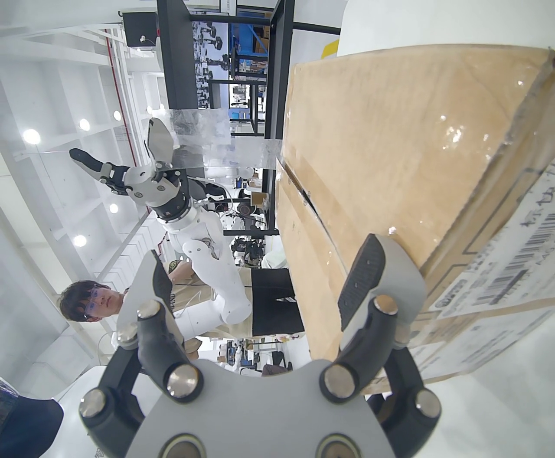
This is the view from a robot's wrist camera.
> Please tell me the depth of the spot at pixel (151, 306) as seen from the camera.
Looks like 7.8 centimetres.
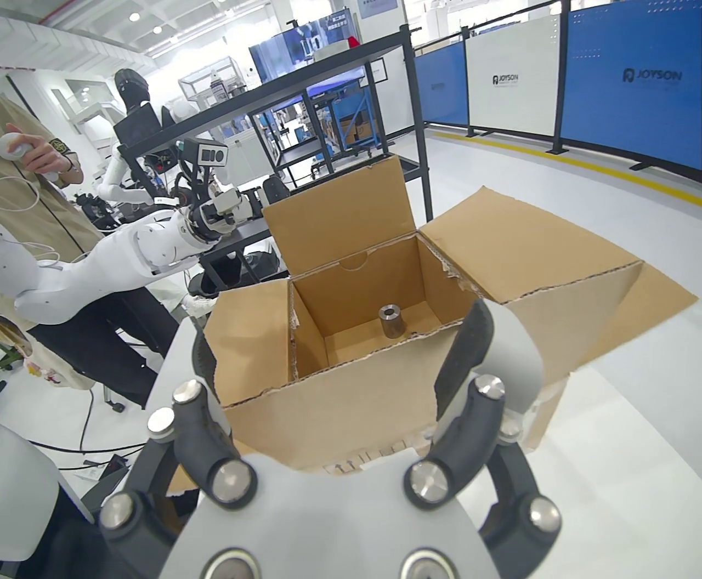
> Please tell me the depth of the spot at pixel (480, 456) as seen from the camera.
Looks like 6.1 centimetres.
